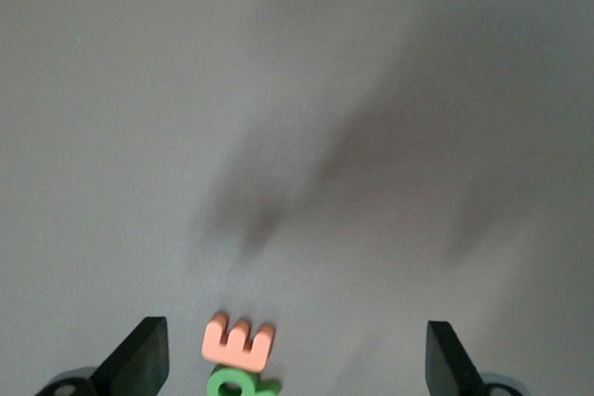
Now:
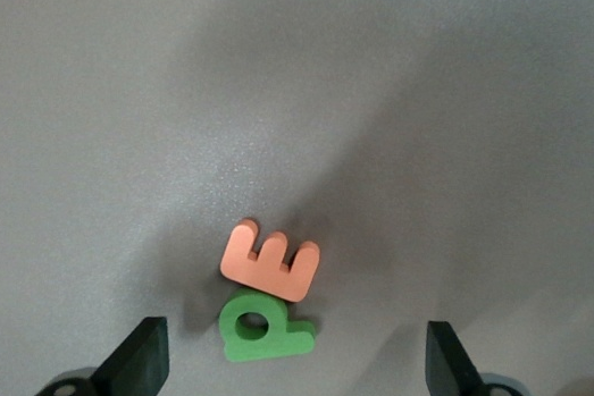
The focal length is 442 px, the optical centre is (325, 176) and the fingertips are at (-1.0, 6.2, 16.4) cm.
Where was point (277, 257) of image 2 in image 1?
[241, 341]
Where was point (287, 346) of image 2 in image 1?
out of view
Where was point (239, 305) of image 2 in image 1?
[218, 377]
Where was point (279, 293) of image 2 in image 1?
[246, 366]
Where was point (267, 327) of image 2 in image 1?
[241, 391]
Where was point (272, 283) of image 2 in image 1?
[239, 359]
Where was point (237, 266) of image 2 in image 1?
[213, 350]
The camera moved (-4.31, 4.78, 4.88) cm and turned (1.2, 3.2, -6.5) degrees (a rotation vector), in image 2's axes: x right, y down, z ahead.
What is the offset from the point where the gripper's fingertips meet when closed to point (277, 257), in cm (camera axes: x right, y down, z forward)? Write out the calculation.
Match in image 1: (241, 341)
Lens distortion: small
Without the rotation = (241, 341) rotated by (-1.2, -3.2, 6.5) degrees = (195, 342)
Shift in y = 342 - 257 = 85 px
Pixels from centre = 342 - 176 = 166 px
Depth = (focal length * move down - pixels from centre * move ahead) / shift = (442 * 4.78 - 166 * 4.88) / 85 = (2112.76 - 810.08) / 85 = 1302.68 / 85 = 15.3 cm
Right of the camera = (x - centre x) * depth / focal length = (277 - 325) * 15.3 / 442 = -1.7 cm
Down from the camera = (y - centre y) * depth / focal length = (257 - 176) * 15.3 / 442 = 2.8 cm
Offset = (right, down, depth) - fingertips = (-1.7, 2.8, 15.3) - (-1.0, 6.2, 16.4) = (-0.7, -3.4, -1.1) cm
Is that point where the fingertips would close? no
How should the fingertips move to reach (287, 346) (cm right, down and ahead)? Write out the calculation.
Match in image 1: out of view, so can't triangulate
Depth by eye ~ 15.6 cm
Right of the camera = (x - centre x) * depth / focal length = (287 - 325) * 15.6 / 442 = -1.3 cm
Down from the camera = (y - centre y) * depth / focal length = (346 - 176) * 15.6 / 442 = 6.0 cm
Offset = (right, down, depth) - fingertips = (-1.3, 6.0, 15.6) - (-1.0, 6.2, 16.4) = (-0.3, -0.2, -0.8) cm
Is that point where the fingertips would close? yes
